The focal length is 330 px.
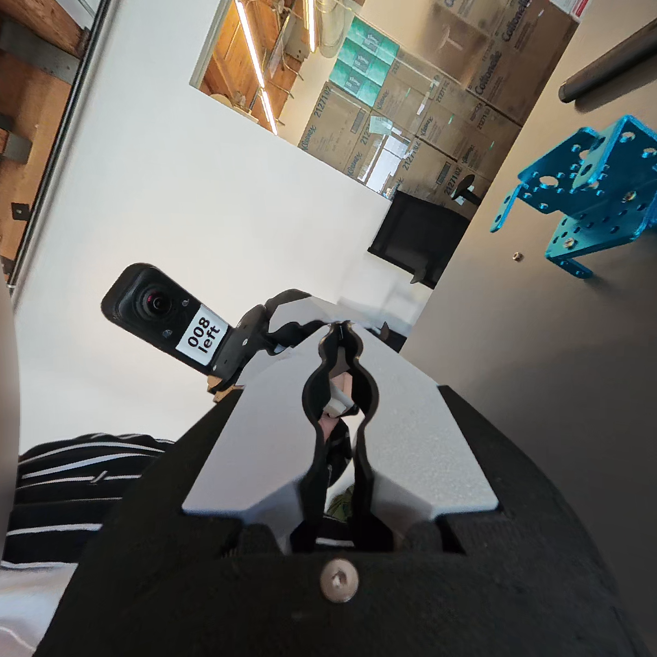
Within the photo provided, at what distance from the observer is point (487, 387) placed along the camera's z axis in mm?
194

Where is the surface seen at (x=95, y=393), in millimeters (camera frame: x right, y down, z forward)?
(-1705, 491, 2477)

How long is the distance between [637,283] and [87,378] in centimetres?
300.9

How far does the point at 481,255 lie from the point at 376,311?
2.115 meters

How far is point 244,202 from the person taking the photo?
228.3 cm

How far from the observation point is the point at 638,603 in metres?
0.083

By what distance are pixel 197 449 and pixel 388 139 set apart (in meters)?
2.646

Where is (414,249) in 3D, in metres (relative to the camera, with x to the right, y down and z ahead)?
(0.580, -0.515, 2.192)

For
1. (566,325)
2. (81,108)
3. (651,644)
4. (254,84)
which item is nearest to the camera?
(651,644)

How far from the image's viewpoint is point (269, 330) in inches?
8.81

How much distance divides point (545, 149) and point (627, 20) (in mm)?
92

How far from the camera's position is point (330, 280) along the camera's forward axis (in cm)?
236.0

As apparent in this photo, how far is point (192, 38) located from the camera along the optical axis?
2173 mm

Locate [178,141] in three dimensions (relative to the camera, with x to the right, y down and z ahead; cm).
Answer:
(-94.0, -117.3, 223.5)

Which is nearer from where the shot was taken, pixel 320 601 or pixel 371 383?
pixel 320 601

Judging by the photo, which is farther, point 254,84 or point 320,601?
point 254,84

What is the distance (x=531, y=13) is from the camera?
7.371ft

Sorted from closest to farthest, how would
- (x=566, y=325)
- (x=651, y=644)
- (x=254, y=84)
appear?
(x=651, y=644) < (x=566, y=325) < (x=254, y=84)

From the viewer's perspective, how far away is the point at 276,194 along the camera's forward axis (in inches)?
89.78

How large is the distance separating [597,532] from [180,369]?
265.8cm

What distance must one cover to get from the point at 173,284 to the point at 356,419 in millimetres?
413

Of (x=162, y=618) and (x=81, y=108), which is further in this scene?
(x=81, y=108)

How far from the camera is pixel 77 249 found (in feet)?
7.584
